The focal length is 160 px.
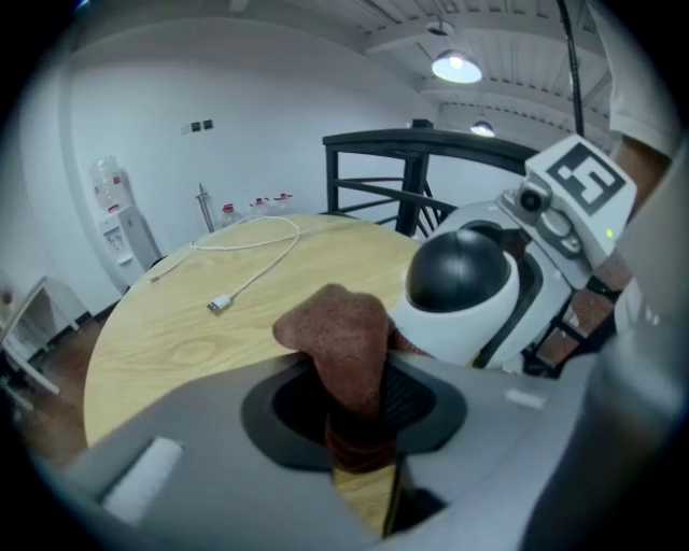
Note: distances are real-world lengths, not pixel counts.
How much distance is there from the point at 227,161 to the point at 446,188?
4.336 meters

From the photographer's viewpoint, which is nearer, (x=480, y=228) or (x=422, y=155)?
(x=480, y=228)

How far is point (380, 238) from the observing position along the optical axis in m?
0.323

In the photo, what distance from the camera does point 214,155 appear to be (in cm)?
110.8

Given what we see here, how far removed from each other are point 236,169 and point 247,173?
121 mm

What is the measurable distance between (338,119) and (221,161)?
1564 mm

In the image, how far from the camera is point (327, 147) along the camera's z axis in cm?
68.8

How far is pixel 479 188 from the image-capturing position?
286.4cm

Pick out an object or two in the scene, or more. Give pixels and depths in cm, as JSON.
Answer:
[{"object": "cloth", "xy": [345, 340], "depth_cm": 7.8}]

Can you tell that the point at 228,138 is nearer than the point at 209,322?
No

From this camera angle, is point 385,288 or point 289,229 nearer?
point 385,288

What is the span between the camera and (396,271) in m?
0.237

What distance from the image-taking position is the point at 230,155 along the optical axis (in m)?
1.210

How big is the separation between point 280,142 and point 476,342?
2.156 metres

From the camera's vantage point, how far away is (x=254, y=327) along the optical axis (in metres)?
0.151

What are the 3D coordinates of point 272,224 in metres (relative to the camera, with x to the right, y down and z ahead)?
(-0.181, -0.110, 0.376)

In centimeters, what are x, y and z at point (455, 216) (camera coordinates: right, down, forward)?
(10.7, -5.0, 13.6)

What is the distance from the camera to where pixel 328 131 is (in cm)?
173.8
